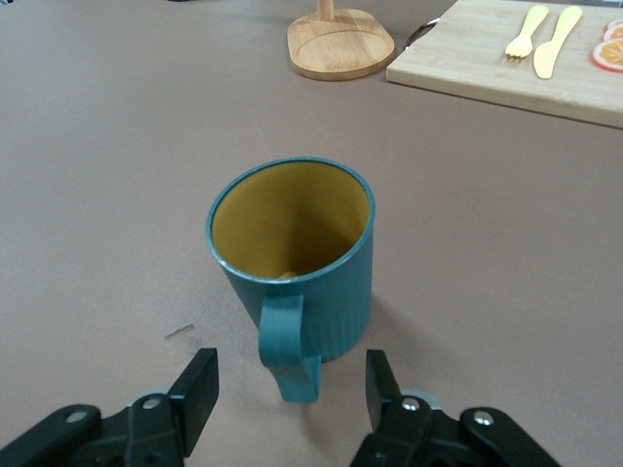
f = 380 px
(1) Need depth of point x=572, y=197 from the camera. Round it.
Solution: Measured from the camera, point x=572, y=197 is 29 centimeters away.
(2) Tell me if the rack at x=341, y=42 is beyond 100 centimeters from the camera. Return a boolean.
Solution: false
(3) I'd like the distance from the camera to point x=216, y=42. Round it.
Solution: The camera sees point x=216, y=42 at a depth of 59 centimeters.
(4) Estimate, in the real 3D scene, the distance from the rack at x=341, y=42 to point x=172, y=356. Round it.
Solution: The actual distance between the rack at x=341, y=42 and point x=172, y=356 is close to 45 centimeters.
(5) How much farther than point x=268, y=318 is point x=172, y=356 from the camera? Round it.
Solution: Measured from the camera, point x=172, y=356 sits behind point x=268, y=318 by 9 centimeters.
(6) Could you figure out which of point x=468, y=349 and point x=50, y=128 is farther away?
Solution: Of point x=468, y=349 and point x=50, y=128, the camera is farther from point x=50, y=128.
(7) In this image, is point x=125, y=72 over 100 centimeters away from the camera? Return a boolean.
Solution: false
